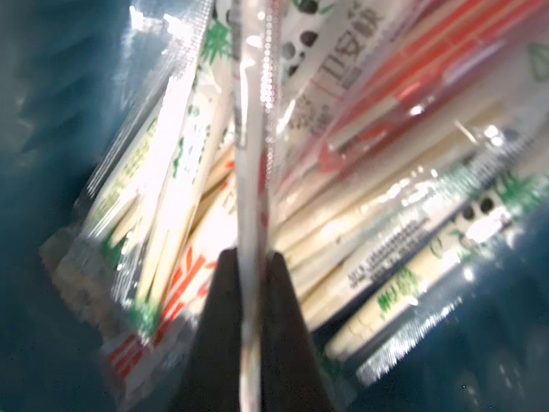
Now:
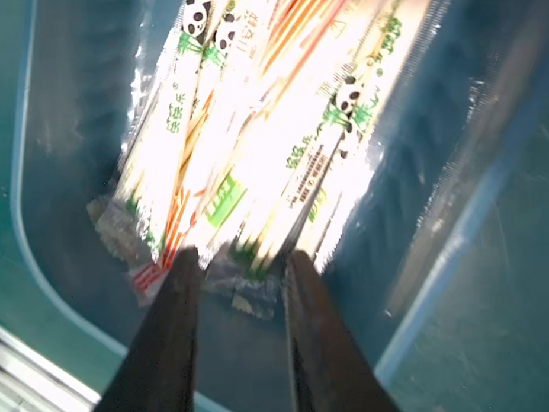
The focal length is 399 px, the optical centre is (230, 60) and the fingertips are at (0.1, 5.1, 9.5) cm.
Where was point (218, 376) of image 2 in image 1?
out of view
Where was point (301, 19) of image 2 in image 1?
[461, 33]
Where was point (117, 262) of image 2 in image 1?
[84, 329]
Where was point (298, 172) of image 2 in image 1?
[375, 246]
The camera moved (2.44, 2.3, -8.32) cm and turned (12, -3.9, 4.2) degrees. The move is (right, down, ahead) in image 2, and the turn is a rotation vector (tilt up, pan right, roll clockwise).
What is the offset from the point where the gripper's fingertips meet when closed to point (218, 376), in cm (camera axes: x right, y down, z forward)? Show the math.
In image 1: out of view, so can't triangulate
Estimated depth ≈ 17.3 cm
Right of the camera ≈ -0.6 cm
Down from the camera ≈ 12.8 cm
Offset = (right, down, depth) - fingertips = (-0.6, 12.8, 17.3) - (0.1, 5.1, 9.5) = (-0.7, 7.7, 7.8) cm
Between the fingers? no
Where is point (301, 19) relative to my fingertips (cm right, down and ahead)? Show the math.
In image 1: (461, 33)
Lens distortion: small
Without the rotation = (461, 33) rotated by (-12, 3.9, -4.2) degrees = (500, 99)
Disparity in x = 500 - 301 = 199 px
Pixels from centre = 500 - 230 = 270 px
Depth = (focal length × move right - pixels from centre × move ahead) / disparity = (399 × 2.44 - 270 × (-8.32)) / 199 = (973.56 - (-2246.4)) / 199 = 3219.96 / 199 = 16.2 cm
Right of the camera ≈ 2.8 cm
Down from the camera ≈ -1.5 cm
Offset = (right, down, depth) - fingertips = (2.8, -1.5, 16.2) - (0.1, 5.1, 9.5) = (2.7, -6.6, 6.7) cm
Between the fingers? no
